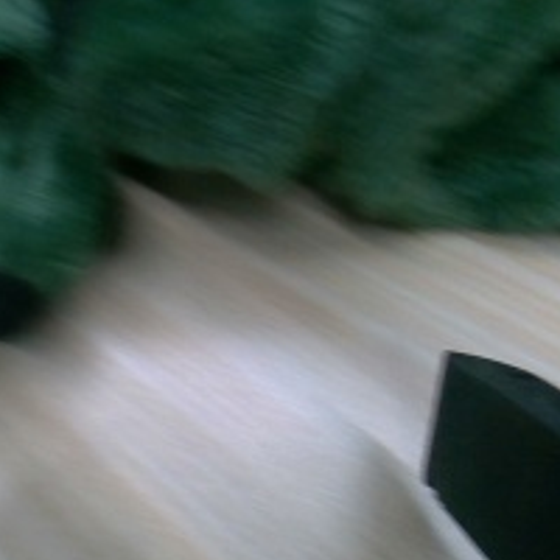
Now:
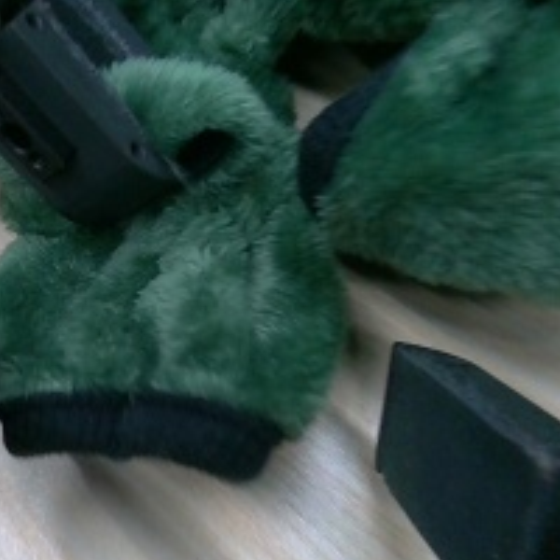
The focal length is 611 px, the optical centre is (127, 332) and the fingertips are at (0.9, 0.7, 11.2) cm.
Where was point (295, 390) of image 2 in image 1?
[44, 257]
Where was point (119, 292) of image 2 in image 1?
out of view
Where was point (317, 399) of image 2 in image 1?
[68, 266]
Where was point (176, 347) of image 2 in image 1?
out of view
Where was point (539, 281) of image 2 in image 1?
[246, 157]
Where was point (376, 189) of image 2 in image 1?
[104, 72]
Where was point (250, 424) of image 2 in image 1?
[6, 285]
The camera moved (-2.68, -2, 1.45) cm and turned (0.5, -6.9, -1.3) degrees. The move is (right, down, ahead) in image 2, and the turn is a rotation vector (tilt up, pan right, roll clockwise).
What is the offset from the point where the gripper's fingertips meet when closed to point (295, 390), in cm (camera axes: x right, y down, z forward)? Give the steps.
Match in image 1: (44, 257)
Lens distortion: small
With the camera's turn undone = (44, 257) rotated by (-0.5, 6.9, 1.3) degrees = (120, 262)
Disparity in x = 120 − 295 = -175 px
Pixels from centre = 120 − 127 = -7 px
Depth = (focal length × move right − pixels from centre × move ahead) ÷ disparity = (611 × (-2.68) − (-7) × 1.45) ÷ (-175) = (-1637.48 − (-10.15)) ÷ (-175) = -1627.33 ÷ (-175) = 9.3 cm
Right of the camera = (x − centre x) × depth ÷ focal length = (295 − 127) × 9.3 ÷ 611 = 2.6 cm
Down from the camera = (y − centre y) × depth ÷ focal length = (390 − 332) × 9.3 ÷ 611 = 0.9 cm
Offset = (right, down, depth) − fingertips = (2.6, 0.9, 9.3) − (0.9, 0.7, 11.2) = (1.7, 0.2, -1.9) cm
If I closed now, would that point be between the fingertips? yes
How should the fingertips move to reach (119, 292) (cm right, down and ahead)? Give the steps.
Match in image 1: out of view, so can't triangulate
Estimated depth ≈ 10.7 cm
Right of the camera = (x − centre x) × depth ÷ focal length = (119 − 127) × 10.7 ÷ 611 = -0.1 cm
Down from the camera = (y − centre y) × depth ÷ focal length = (292 − 332) × 10.7 ÷ 611 = -0.7 cm
Offset = (right, down, depth) − fingertips = (-0.1, -0.7, 10.7) − (0.9, 0.7, 11.2) = (-1.0, -1.4, -0.5) cm
If I closed now, would that point be between the fingertips? maybe
